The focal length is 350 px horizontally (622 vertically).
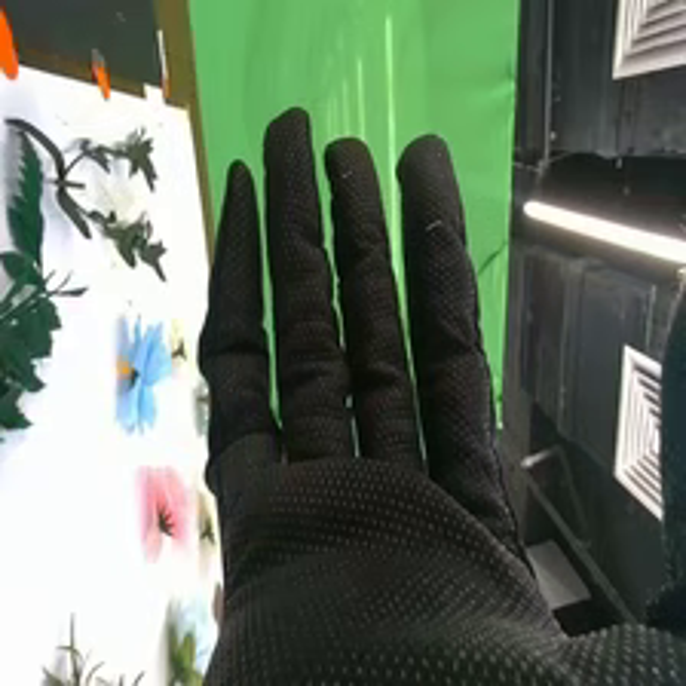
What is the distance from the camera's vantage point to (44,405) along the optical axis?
18.2 cm

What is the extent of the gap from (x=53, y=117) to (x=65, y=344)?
75 mm

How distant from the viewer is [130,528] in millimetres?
249

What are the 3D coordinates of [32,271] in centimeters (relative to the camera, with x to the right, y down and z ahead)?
(-16.3, -2.0, 17.8)

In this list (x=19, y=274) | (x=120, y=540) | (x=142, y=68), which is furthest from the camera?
(x=142, y=68)

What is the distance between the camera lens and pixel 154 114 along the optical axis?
349 millimetres

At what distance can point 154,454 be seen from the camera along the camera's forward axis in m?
0.29

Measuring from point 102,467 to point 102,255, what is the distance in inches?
3.21

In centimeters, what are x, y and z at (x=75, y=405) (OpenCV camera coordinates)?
(-16.2, 2.2, 20.4)

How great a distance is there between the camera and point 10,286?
16.7cm

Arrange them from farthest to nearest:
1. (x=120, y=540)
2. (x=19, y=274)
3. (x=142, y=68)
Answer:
(x=142, y=68) > (x=120, y=540) > (x=19, y=274)

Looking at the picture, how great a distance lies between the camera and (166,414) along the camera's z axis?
1.051 ft

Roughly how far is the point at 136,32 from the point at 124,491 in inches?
9.21

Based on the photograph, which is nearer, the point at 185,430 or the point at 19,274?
the point at 19,274

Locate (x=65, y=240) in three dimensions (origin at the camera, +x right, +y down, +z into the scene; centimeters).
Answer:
(-16.8, -3.4, 20.5)

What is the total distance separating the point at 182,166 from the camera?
0.42 m

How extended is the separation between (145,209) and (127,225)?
0.122ft

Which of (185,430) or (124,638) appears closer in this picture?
(124,638)

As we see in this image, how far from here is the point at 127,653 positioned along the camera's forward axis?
23.2 cm

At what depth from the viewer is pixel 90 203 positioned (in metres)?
0.23

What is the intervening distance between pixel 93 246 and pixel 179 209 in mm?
178

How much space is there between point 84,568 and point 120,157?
17.4cm

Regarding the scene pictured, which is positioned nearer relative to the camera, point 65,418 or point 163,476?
point 65,418
